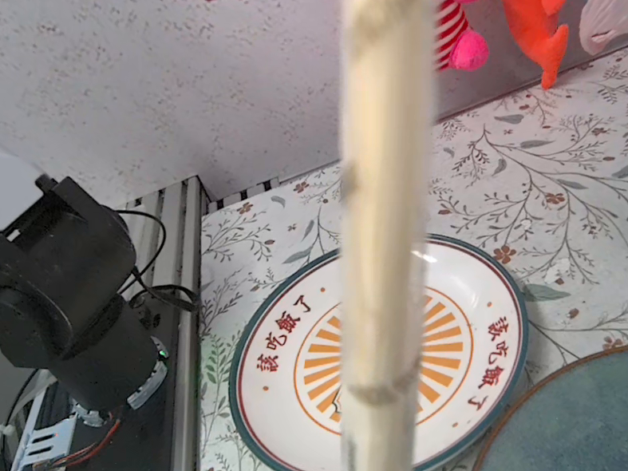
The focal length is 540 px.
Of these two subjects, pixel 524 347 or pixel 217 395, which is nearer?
pixel 524 347

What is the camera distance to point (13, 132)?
643mm

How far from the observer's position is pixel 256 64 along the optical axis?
64.0 cm

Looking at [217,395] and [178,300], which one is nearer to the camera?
[217,395]

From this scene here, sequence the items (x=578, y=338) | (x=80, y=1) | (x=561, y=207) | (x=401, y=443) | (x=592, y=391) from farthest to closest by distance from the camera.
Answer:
1. (x=80, y=1)
2. (x=561, y=207)
3. (x=578, y=338)
4. (x=592, y=391)
5. (x=401, y=443)

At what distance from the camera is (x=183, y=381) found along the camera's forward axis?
41.1 centimetres

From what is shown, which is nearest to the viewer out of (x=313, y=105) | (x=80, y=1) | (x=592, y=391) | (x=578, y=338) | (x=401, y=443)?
(x=401, y=443)

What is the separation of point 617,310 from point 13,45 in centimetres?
61.6

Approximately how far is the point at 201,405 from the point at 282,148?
1.231 feet

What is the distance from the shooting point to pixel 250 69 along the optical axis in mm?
642

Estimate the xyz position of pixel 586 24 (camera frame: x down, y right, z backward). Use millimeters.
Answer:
(-148, 207, -383)

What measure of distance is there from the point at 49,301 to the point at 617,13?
0.406 m

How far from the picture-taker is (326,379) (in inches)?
14.28

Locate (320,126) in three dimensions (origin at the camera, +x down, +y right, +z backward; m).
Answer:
(-0.130, 0.012, -0.689)

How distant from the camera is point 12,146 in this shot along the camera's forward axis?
65.1 centimetres

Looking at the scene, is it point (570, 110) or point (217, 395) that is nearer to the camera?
point (217, 395)

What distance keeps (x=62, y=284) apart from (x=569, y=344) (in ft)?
1.023

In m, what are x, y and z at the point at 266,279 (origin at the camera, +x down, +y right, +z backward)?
(0.037, -0.039, -0.481)

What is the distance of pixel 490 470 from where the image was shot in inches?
10.01

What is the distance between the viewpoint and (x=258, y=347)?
39.4 centimetres

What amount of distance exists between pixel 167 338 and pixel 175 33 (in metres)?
0.329

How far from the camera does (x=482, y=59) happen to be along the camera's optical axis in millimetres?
562

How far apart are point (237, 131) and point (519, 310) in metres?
0.445
